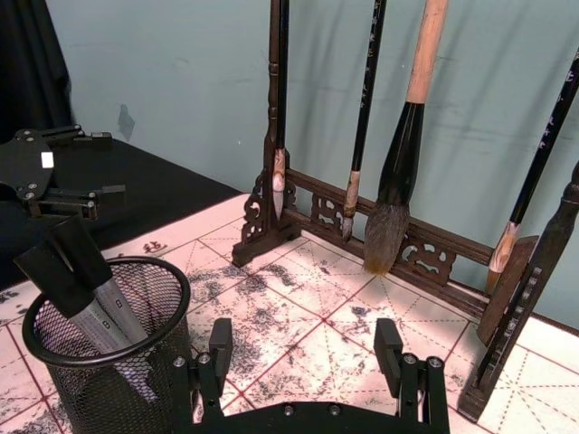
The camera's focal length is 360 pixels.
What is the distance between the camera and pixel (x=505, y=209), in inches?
about 13.5 inches

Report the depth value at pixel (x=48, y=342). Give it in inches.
about 7.9 inches

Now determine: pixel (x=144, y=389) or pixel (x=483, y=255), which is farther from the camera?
pixel (x=483, y=255)

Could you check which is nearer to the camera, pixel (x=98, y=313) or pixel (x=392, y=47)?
pixel (x=98, y=313)

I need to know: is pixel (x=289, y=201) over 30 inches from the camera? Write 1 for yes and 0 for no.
0

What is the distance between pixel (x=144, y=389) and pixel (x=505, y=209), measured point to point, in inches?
about 13.4 inches

